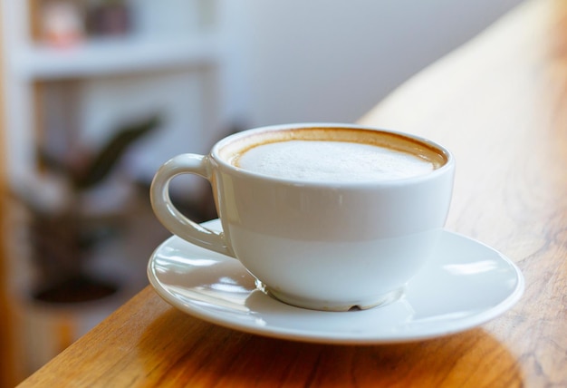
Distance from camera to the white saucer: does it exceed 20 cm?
yes
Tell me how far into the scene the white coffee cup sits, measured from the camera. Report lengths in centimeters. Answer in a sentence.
The estimated depth of the white coffee cup from the camera is 44.4 cm.
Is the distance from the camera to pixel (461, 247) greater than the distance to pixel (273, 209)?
yes
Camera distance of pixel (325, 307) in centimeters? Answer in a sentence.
From where the picture was taken, pixel (325, 307) is about 46.7 cm away.
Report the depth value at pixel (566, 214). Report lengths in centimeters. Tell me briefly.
The camera depth at pixel (566, 214) is 59.7 cm.
